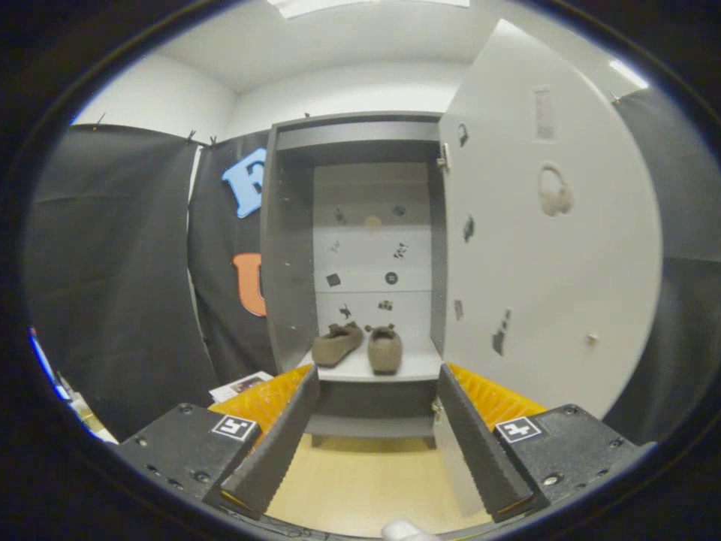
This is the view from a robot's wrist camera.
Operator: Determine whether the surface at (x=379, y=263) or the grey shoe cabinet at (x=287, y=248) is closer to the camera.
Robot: the grey shoe cabinet at (x=287, y=248)
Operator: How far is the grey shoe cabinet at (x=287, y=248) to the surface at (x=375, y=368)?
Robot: roughly 375 mm
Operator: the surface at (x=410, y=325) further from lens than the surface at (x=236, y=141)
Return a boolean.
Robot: false
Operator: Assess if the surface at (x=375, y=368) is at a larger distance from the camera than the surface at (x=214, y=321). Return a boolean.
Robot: false
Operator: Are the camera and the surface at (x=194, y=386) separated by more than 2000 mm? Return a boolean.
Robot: false
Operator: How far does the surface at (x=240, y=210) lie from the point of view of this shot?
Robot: roughly 1026 mm
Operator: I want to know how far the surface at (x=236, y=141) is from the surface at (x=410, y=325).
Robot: roughly 1409 mm
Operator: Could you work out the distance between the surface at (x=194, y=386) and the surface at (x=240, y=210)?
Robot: roughly 1049 mm
